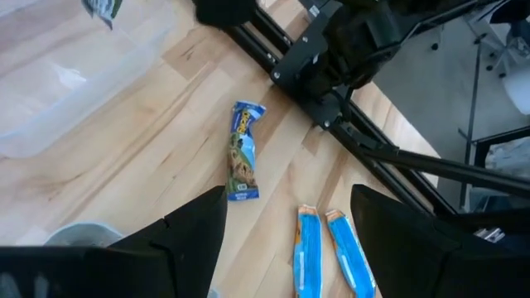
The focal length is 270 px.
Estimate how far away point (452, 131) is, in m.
2.336
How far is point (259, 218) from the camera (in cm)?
33.7
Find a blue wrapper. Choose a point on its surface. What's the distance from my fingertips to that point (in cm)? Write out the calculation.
Where the fingertips would meet: at (291, 198), depth ≈ 11.0 cm
Blue wrapper: at (242, 186), depth ≈ 31.4 cm
Forward = object depth - fingertip depth = 31.4 - 11.0 = 20.4 cm
Right of the fingertips ≈ -3.9 cm
Down from the fingertips ≈ 2.2 cm
Distance = sqrt(forward^2 + right^2 + down^2) = sqrt(20.4^2 + (-3.9)^2 + 2.2^2) = 20.9 cm
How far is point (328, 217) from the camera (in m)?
0.385
